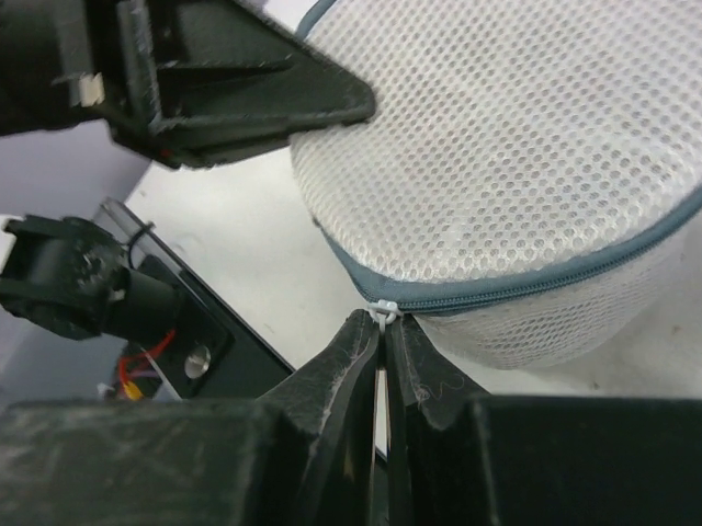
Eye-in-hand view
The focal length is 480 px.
I want the one farther from the camera, point 550,45 or point 239,274.
A: point 550,45
B: point 239,274
B
How much is the distance from point 275,144 to point 406,68?
A: 4 cm
B: 1 cm
C: 6 cm
D: 2 cm
C
How far is point 228,449 from point 239,274?
A: 27 cm
B: 44 cm
B
what's the real distance point 550,45 to point 159,148
A: 15 cm
B: 51 cm
C: 27 cm
D: 8 cm
A
Let me know the depth of point 406,68.
A: 18 cm
B: 36 cm
C: 9 cm
A
I'm trying to tell which is farther from the camera, point 228,449 or point 159,148.
A: point 159,148
B: point 228,449
A
Work out how far point 361,98 is from the camera's viewpoint.
A: 11 cm
B: 18 cm
B
Give the depth of point 275,144 relative to the camera.
A: 20 cm
B: 9 cm
C: 2 cm
D: 4 cm
A
